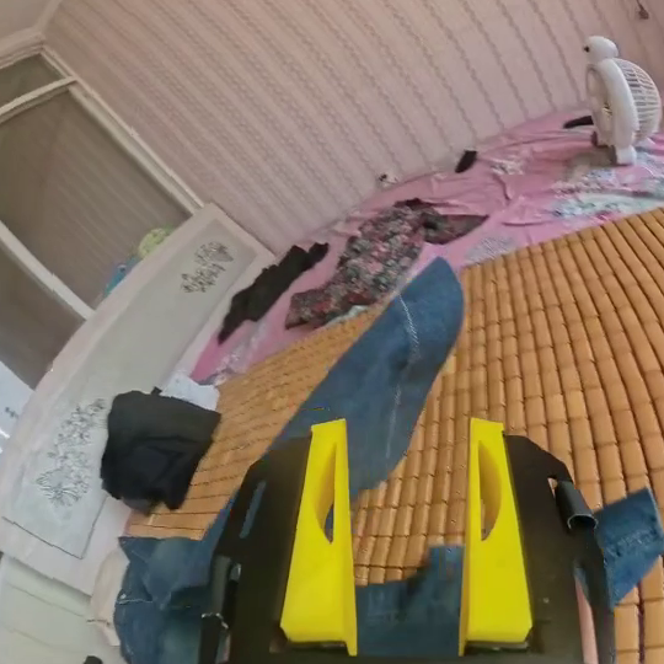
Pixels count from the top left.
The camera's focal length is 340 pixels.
Give the depth of pixel <396, 199> relative to the camera. Give it in m. Tell me briefly.
Depth: 1.34 m.
From where the camera stands, is pixel <283, 128> or pixel <180, 212> closer? Tell me briefly.
The closer one is pixel <283, 128>.
How far back from the lens is pixel <422, 439> (m)? Tell me briefly.
0.41 m from the camera.
If you stretched a string from pixel <599, 327> straight to pixel <455, 126>, how long would it be (m)? Tell me briefly.
1.40 m
Where along the depth axis is pixel <599, 327>, counting from the camera (m)? Tell me briefly.
0.34 m from the camera.
distance from camera to pixel <455, 126> (m)? Tell me briefly.
Roughly 1.38 m.
the depth at pixel <375, 203> (m)? Tell me briefly.
Depth: 1.50 m.
